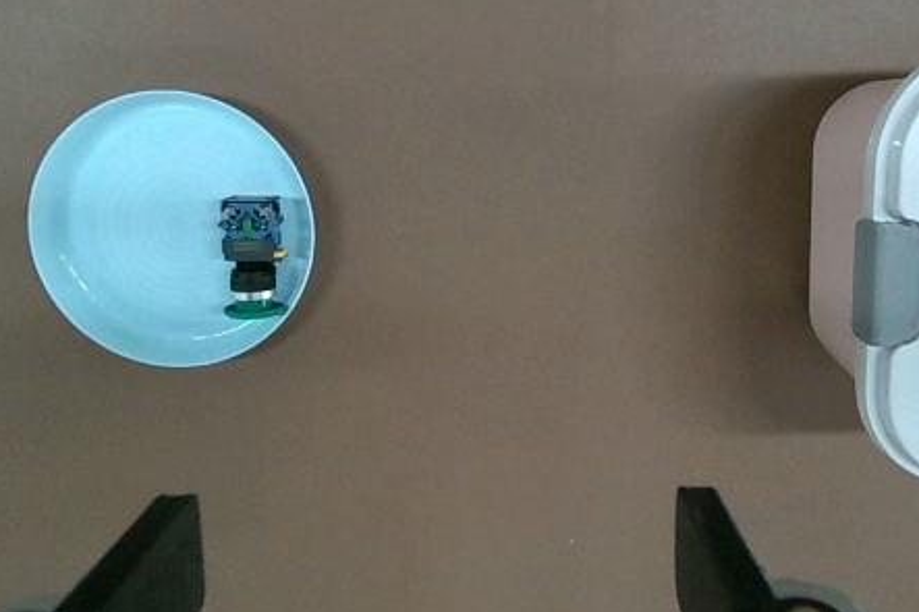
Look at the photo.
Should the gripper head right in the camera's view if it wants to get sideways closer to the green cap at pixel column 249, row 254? no
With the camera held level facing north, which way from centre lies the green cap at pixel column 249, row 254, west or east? west
